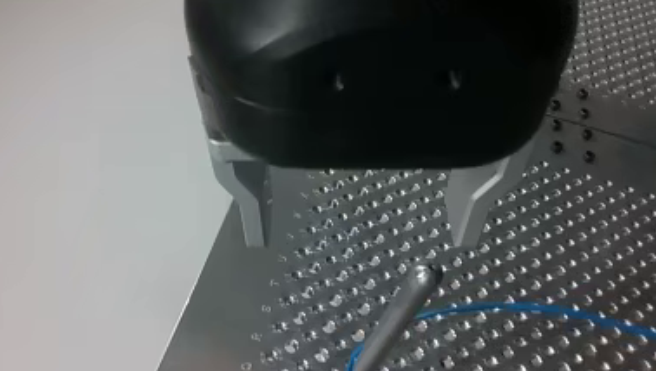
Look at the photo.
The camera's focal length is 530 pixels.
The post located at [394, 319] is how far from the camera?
About 218 millimeters
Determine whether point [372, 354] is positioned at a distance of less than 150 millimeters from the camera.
No
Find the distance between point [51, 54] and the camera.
About 452 millimeters
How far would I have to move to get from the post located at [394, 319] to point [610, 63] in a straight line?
About 507 millimeters
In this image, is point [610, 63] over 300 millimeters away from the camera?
Yes
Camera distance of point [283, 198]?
About 401 millimeters
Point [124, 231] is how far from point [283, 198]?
About 116 millimeters
